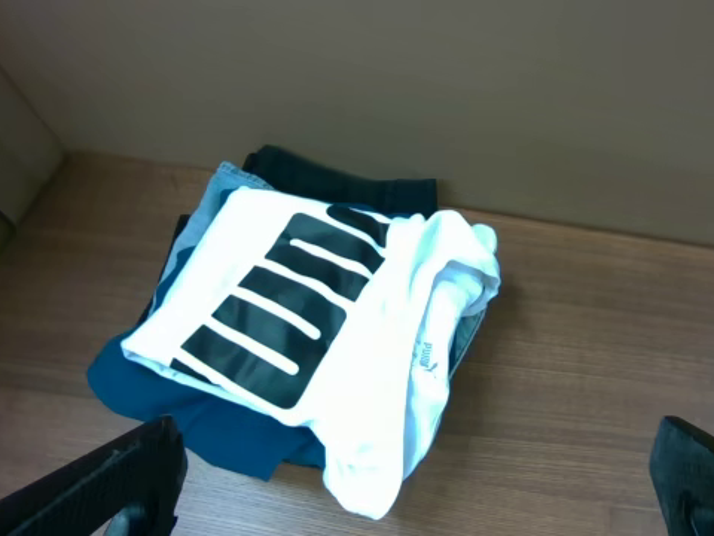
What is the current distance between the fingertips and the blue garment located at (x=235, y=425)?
11.1 inches.
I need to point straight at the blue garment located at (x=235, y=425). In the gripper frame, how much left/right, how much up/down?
Left 5.1 inches; down 6.8 inches.
